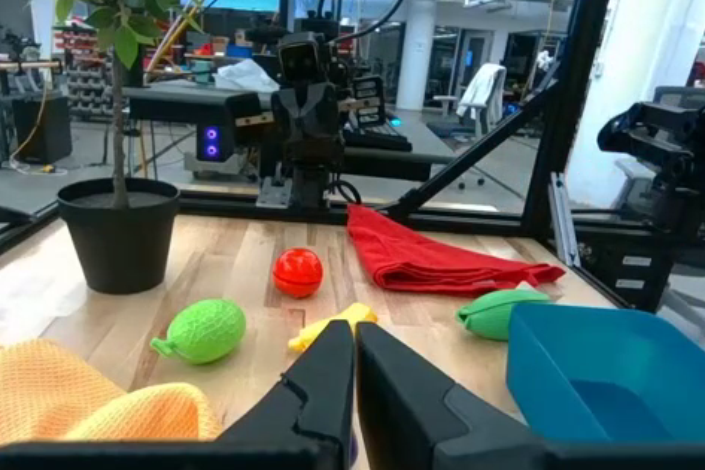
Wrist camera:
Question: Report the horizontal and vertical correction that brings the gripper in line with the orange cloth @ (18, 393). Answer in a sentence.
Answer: The move is 200 millimetres to the left and 134 millimetres down.

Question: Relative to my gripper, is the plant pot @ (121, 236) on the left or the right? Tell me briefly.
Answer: Left, I think.

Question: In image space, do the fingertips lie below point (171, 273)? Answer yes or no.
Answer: Yes.

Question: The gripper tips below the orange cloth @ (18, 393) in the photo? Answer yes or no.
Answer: No.

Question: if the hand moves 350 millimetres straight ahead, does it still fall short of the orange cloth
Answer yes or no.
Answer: No

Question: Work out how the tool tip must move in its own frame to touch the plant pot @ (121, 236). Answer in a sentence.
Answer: The hand-frame displacement from the fingertips to the plant pot @ (121, 236) is 197 millimetres to the left, 88 millimetres down and 356 millimetres forward.

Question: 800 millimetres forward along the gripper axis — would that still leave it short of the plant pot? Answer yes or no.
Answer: No

